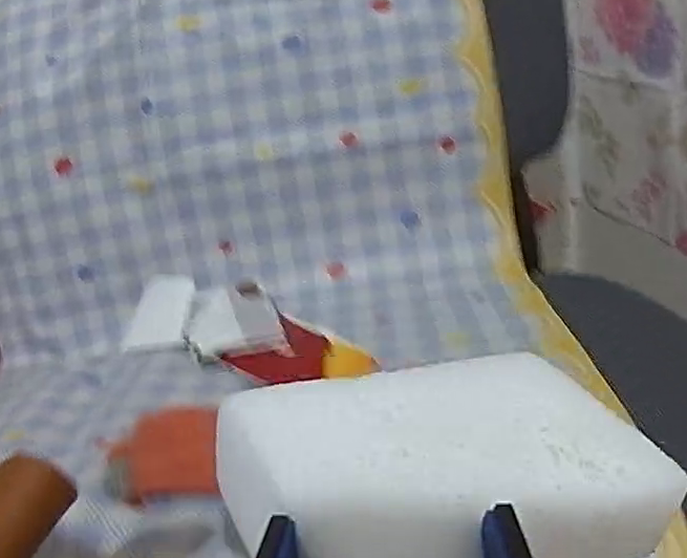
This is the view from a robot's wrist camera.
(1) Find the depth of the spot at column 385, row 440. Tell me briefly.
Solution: Close to 14.4 centimeters.
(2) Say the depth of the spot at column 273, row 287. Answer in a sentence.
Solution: That's 57.1 centimeters.
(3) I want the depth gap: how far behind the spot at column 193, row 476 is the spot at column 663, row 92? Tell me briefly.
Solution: 33.2 centimeters behind.
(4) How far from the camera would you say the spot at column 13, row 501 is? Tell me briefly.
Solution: Looks like 17.4 centimeters.
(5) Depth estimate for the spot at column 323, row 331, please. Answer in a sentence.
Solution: That's 49.2 centimeters.
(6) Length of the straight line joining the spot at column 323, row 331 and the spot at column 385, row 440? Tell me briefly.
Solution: approx 34.9 centimeters
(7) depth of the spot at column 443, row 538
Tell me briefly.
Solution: About 12.2 centimeters from the camera.
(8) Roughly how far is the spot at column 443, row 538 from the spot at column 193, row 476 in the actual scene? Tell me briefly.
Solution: Estimated: 22.0 centimeters.
